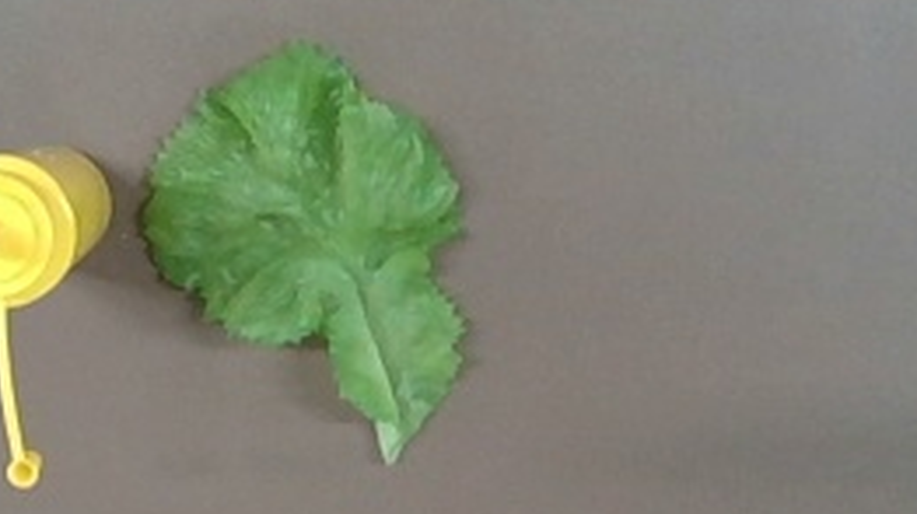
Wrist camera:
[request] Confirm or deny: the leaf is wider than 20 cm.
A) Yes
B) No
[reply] B
